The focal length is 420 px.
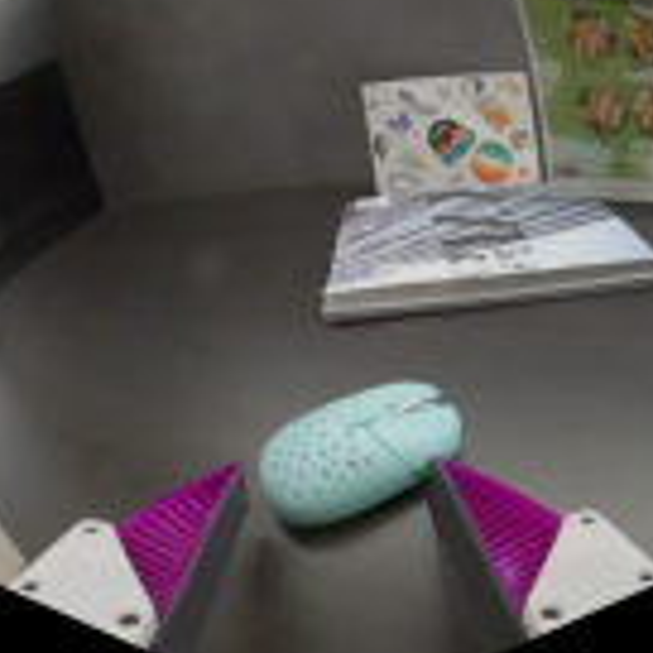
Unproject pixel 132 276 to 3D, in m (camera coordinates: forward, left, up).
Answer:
(0.516, 0.259, 0.065)

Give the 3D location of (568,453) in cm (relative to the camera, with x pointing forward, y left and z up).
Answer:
(19.1, -13.0, -7.0)

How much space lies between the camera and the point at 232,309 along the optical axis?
384 millimetres

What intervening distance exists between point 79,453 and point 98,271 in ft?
1.250

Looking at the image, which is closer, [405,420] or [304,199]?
[405,420]

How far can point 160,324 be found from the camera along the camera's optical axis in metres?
0.394

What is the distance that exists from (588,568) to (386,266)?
307 mm

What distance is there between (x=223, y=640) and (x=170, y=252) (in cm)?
49.8

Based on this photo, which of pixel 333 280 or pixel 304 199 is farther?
pixel 304 199

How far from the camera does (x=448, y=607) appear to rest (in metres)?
0.146

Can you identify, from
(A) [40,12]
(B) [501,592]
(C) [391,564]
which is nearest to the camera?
(B) [501,592]

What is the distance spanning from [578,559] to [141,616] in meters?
0.098

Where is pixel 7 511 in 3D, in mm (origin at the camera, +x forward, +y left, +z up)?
(221, 241, -144)

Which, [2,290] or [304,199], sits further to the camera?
[2,290]

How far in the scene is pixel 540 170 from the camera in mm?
459

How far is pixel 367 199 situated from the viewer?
542 millimetres

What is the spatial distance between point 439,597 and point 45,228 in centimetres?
97.6

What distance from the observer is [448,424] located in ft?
0.649

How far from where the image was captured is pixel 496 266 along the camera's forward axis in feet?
1.058

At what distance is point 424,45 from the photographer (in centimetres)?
43.8

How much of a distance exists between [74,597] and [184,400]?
0.775 feet

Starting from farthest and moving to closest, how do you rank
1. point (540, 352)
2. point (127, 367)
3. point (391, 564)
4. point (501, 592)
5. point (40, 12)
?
point (40, 12) → point (127, 367) → point (540, 352) → point (391, 564) → point (501, 592)

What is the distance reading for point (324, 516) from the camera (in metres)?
0.182
